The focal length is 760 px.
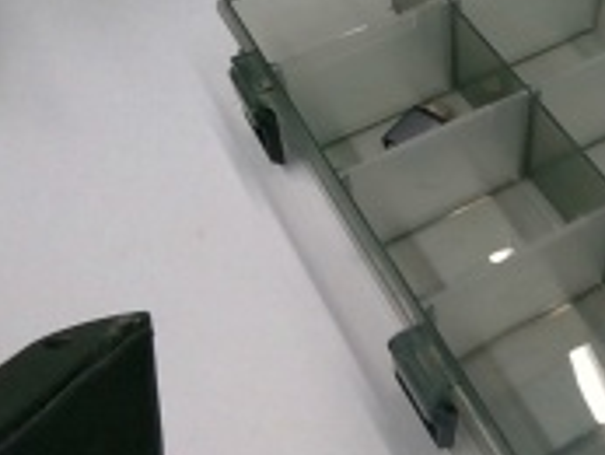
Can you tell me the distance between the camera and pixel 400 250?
0.246 m

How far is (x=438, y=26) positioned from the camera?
0.255m

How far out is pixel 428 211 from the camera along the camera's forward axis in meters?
0.243

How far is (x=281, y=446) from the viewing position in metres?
0.219

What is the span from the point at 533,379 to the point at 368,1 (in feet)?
0.532

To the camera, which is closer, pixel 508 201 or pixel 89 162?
pixel 508 201

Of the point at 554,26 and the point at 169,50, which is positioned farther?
the point at 169,50

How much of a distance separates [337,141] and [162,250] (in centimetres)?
7.1

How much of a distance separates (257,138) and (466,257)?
8.7cm

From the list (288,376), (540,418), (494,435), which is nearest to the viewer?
(494,435)

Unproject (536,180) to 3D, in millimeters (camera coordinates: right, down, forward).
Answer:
(77, -16, 243)

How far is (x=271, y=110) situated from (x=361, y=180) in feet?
0.167

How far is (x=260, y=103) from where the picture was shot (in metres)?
0.254

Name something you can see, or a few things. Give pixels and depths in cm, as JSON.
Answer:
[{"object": "tray", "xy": [554, 190], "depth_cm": 23.5}]

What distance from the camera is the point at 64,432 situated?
0.075m

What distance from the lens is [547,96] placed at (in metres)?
0.227

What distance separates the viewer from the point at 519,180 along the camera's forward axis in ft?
0.819

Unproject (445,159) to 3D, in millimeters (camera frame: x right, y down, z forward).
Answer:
(44, -21, 228)
